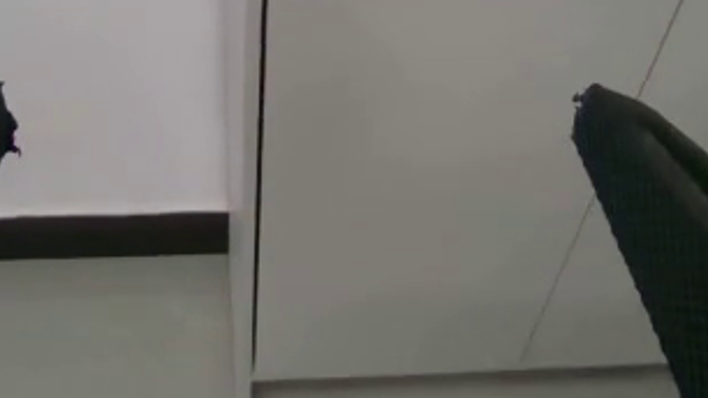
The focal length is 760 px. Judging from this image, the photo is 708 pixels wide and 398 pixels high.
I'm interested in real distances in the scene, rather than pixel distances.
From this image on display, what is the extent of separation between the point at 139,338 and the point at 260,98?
38.0 cm

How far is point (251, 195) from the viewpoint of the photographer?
410 mm

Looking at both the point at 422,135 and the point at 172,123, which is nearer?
the point at 422,135

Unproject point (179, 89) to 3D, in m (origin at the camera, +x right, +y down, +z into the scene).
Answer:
(-0.144, -0.090, 0.598)

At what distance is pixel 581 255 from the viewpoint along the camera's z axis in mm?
497

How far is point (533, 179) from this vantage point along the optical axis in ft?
1.45

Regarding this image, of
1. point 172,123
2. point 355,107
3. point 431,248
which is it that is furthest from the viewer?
point 172,123

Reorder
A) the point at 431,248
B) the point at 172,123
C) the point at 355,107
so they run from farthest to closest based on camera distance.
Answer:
the point at 172,123, the point at 431,248, the point at 355,107

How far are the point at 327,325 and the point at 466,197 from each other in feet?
0.44

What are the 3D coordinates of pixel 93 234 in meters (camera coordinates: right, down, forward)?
(-0.246, 0.034, 0.684)

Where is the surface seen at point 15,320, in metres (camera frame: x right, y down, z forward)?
(-0.308, 0.111, 0.655)

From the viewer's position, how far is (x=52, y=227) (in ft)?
2.20

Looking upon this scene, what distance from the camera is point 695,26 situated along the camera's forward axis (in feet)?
1.26

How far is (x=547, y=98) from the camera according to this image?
0.40 meters

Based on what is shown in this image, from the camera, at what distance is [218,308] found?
2.296 ft

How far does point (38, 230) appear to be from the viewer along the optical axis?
2.189 feet

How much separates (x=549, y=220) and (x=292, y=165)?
166 millimetres

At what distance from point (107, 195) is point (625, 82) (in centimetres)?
44.8

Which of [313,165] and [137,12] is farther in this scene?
[137,12]

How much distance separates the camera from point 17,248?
676mm

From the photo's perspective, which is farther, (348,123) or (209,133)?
(209,133)

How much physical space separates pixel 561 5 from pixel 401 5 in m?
0.08

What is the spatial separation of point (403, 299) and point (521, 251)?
0.08 meters
